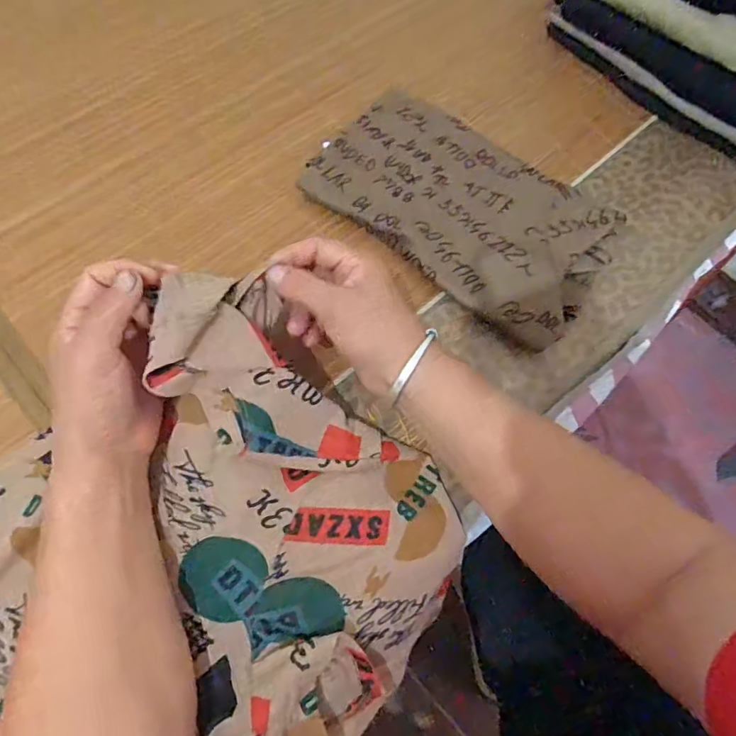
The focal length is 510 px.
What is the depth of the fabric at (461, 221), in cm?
43.3
